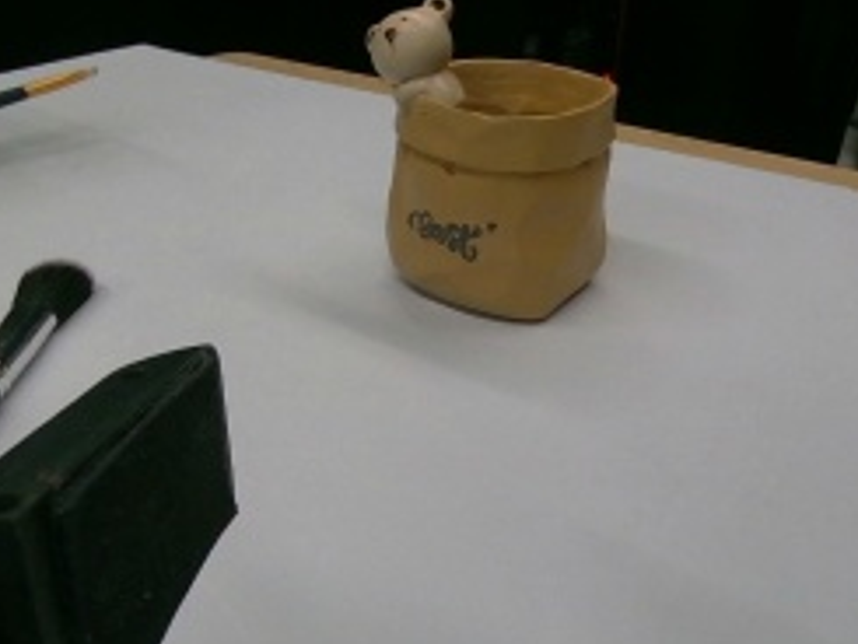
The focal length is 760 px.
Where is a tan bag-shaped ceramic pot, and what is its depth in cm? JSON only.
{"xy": [506, 155], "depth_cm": 24.8}
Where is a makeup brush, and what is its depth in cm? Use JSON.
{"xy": [57, 288], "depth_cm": 27.7}
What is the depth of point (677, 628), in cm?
17.4
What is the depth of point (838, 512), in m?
0.205
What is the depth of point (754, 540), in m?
0.196
